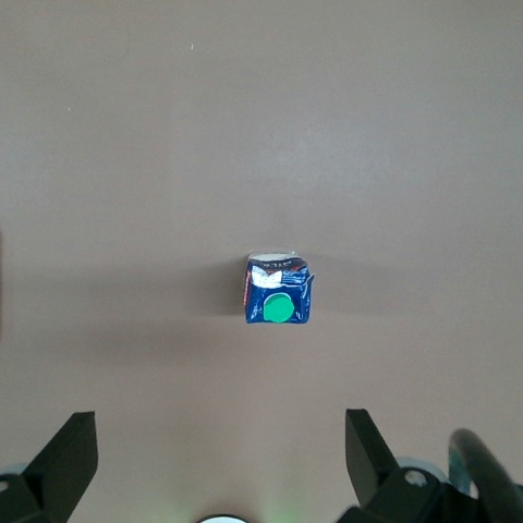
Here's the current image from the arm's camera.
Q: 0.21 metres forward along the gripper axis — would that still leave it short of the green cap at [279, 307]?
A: Yes.
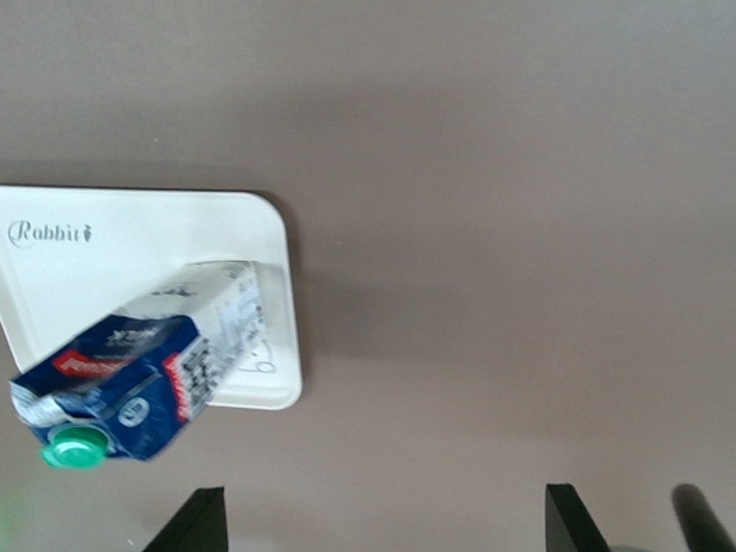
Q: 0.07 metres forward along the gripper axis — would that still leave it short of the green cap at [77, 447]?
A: Yes.
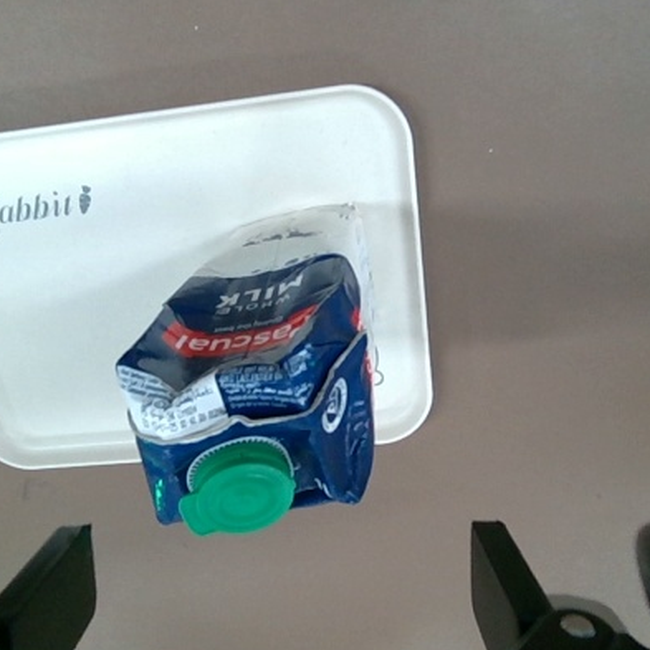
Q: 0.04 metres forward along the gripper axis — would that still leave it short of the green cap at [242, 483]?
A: No.
